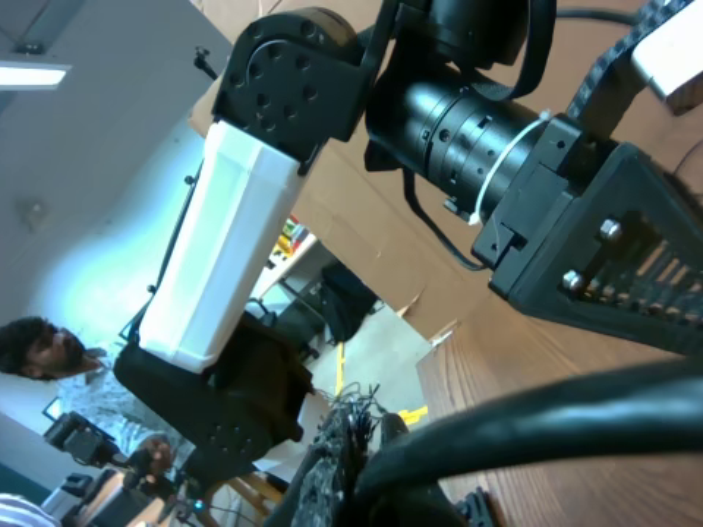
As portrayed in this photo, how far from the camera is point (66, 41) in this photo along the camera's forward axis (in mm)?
3192

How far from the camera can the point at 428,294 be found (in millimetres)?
981

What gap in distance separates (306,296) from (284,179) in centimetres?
367.7

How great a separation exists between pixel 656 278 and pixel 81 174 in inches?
156.85

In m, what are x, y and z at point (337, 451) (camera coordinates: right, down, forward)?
(-0.002, 0.029, 0.074)

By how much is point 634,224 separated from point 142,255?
3.95 m

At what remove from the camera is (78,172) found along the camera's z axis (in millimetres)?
3503

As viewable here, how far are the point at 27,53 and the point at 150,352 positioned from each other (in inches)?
143.16

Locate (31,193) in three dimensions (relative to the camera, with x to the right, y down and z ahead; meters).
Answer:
(-2.321, -0.506, 3.559)

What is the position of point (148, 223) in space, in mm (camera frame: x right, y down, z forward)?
(-1516, -303, 3644)

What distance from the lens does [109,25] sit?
3.16 meters

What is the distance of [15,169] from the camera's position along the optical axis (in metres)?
3.49

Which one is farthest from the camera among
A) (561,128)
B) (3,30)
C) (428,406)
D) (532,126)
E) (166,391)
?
(3,30)

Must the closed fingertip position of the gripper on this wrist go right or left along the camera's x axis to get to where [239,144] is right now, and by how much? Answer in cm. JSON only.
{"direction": "left", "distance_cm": 6.2}

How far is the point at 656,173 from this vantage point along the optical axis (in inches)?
5.65

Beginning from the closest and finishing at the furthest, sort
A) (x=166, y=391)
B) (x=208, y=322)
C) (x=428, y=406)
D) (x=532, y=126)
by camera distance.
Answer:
(x=532, y=126) < (x=208, y=322) < (x=166, y=391) < (x=428, y=406)

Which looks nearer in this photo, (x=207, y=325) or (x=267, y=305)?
(x=207, y=325)

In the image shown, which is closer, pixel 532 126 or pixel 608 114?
pixel 608 114

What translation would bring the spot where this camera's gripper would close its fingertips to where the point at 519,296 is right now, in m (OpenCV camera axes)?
(0.056, -0.022, 0.074)

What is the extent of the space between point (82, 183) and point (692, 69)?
398.9cm

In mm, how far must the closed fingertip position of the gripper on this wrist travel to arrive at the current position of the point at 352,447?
21

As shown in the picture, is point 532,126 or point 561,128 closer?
point 561,128

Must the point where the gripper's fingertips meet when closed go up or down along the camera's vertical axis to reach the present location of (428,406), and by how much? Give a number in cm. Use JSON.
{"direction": "down", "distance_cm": 23.4}

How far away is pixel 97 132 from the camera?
3401 mm

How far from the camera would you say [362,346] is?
3.52 m

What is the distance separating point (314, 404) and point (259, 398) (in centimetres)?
5.8

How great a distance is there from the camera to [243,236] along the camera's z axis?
27.7cm
